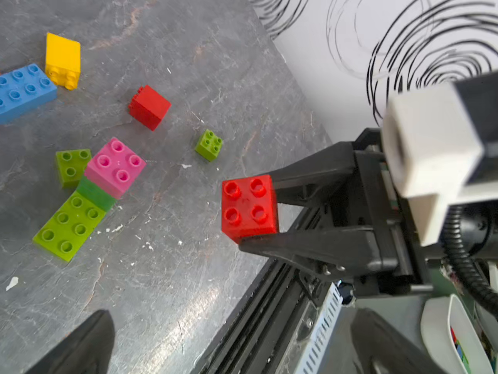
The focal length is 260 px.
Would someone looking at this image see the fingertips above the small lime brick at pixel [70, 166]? No.
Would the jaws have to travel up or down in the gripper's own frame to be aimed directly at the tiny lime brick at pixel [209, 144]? Down.
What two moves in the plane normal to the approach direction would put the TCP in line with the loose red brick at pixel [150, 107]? 105 millimetres to the left, then 15 millimetres up.
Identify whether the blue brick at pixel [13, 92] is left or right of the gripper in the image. Left.
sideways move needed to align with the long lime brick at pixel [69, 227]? 137 millimetres to the left.
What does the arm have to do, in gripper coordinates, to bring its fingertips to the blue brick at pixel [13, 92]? 216 millimetres to the left, then 44 millimetres up, then 204 millimetres forward.
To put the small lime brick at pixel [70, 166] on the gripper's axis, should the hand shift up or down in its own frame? Down.
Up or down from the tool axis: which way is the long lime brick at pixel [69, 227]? Down.
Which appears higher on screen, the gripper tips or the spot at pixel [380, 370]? The gripper tips.
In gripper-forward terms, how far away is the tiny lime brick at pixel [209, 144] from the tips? Roughly 308 millimetres.
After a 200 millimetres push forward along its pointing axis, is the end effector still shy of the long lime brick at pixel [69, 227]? No.
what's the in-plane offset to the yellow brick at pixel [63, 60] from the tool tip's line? 186 millimetres to the left, then 69 millimetres up.
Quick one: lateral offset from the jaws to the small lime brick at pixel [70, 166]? 167 millimetres to the left.
